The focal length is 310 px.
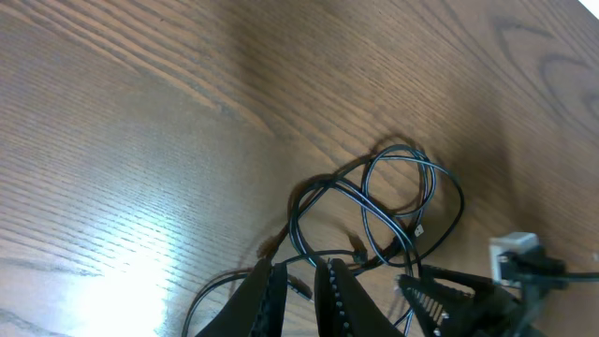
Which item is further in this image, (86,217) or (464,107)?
(464,107)

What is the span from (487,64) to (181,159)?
0.38 m

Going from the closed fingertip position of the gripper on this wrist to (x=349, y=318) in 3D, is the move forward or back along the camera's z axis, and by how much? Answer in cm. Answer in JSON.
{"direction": "back", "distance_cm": 3.2}

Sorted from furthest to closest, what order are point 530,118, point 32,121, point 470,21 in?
point 530,118 > point 470,21 > point 32,121

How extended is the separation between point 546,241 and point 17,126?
2.122ft

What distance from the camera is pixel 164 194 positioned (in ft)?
0.94

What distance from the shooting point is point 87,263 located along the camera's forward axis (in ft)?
0.90

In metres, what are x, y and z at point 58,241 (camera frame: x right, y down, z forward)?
(-0.214, 0.064, 0.265)

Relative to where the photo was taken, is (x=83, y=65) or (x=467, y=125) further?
(x=467, y=125)

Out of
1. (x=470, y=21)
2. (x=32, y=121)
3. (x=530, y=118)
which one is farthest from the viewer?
(x=530, y=118)

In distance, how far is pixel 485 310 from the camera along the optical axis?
0.856ft

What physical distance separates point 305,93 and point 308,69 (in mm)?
24

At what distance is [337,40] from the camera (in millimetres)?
319

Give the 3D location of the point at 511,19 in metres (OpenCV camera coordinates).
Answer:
(0.268, -0.191, 0.385)

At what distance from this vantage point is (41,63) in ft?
0.81

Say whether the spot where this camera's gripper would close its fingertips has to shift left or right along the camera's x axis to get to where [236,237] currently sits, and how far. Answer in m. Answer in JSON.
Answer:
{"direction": "left", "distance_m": 0.066}

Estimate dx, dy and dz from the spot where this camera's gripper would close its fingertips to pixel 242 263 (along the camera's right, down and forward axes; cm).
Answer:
(-6.0, 6.4, 22.0)

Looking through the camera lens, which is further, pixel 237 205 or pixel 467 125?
pixel 467 125

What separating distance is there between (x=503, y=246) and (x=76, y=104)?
0.38 metres

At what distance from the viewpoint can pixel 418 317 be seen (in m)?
0.30

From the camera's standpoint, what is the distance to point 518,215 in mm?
426

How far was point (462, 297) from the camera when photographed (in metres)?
0.28

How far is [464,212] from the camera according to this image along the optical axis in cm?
39.5

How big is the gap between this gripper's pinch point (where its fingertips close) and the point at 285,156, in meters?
0.23

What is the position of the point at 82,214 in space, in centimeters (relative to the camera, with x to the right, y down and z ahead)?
(-19.5, 4.1, 26.8)

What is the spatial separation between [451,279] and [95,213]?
1.149 ft

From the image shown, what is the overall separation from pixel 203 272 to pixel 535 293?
0.966 ft
